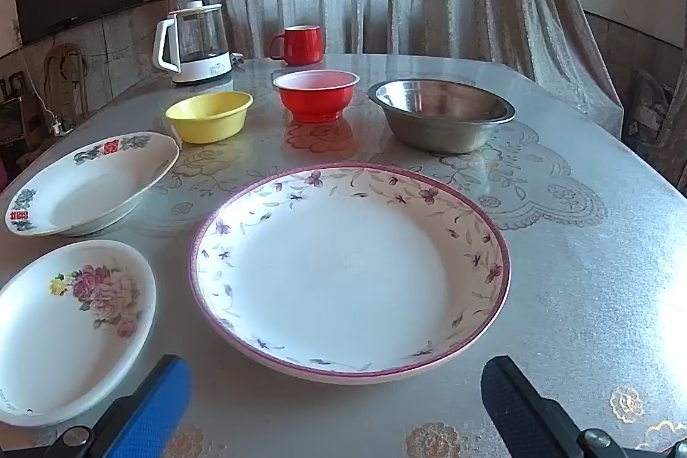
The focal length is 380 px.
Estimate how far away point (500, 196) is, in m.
0.329
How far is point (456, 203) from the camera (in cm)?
27.9
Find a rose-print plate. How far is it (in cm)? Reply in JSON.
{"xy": [62, 330], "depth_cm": 20.3}
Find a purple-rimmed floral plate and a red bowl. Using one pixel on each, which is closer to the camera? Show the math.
Purple-rimmed floral plate: pixel (350, 272), depth ≈ 24.9 cm
Red bowl: pixel (317, 95), depth ≈ 43.6 cm
Comparison: 24.9 < 43.6
Closer: purple-rimmed floral plate
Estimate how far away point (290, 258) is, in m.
0.260
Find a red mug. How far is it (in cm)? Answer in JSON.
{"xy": [299, 44], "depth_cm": 73.4}
